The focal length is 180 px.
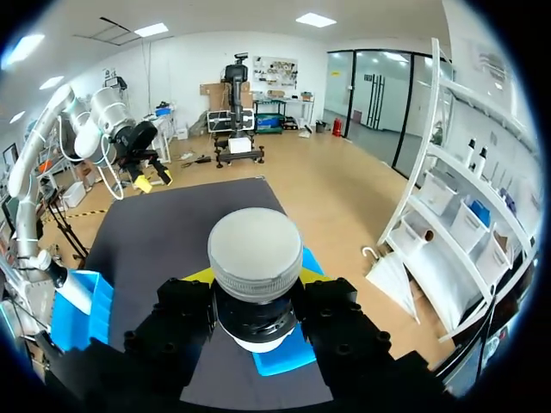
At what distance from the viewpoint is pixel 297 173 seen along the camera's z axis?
2.346m

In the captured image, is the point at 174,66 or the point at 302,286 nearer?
the point at 302,286

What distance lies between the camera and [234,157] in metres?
2.396

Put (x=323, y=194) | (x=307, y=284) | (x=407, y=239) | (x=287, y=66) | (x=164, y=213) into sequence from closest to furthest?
(x=307, y=284)
(x=164, y=213)
(x=407, y=239)
(x=323, y=194)
(x=287, y=66)

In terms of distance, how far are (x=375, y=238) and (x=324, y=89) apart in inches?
164.44

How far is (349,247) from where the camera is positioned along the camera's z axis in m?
1.395

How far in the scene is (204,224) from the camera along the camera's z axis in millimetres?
529

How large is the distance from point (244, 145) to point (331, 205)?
4.585ft

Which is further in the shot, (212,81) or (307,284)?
(212,81)

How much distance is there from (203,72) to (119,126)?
3.856 m

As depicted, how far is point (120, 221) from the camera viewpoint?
0.500m

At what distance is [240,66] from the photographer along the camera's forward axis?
186.6cm

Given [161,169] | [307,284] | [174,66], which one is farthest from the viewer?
[174,66]

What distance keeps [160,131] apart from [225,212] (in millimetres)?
2558

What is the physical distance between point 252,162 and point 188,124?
7.132 feet

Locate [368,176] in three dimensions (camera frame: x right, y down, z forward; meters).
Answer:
(1.525, -0.367, 2.372)

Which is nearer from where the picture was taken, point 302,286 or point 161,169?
point 302,286

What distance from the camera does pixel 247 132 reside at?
11.434 ft

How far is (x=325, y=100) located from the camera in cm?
415.1

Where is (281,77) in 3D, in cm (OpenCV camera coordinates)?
(36.3, -291.8, 356.5)

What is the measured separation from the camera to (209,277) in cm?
9.7

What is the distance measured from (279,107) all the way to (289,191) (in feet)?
8.720

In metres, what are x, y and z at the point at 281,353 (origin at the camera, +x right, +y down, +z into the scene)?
(0.030, 0.275, 0.244)
